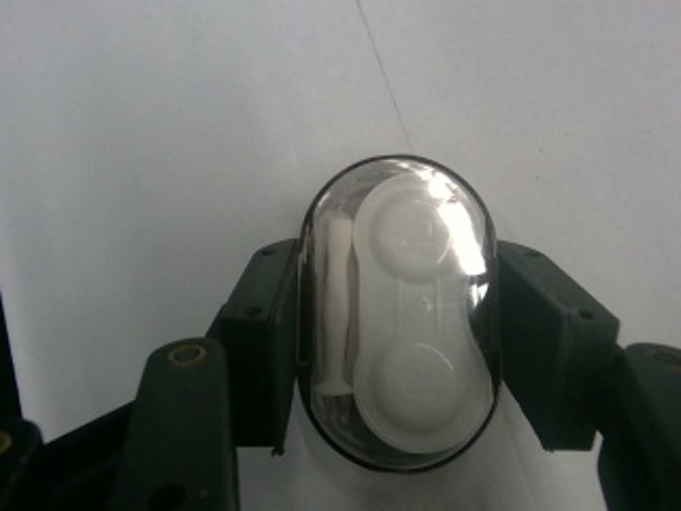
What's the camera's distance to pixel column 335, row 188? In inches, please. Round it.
The depth is 3 inches.
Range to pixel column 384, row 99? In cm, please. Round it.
The camera is 12 centimetres from pixel column 384, row 99.
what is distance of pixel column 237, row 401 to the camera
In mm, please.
It's 73 millimetres away.
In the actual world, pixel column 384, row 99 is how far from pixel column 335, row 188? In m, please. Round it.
0.05 metres or so.
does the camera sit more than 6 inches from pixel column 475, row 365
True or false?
False.
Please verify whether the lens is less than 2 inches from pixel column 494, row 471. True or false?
False.
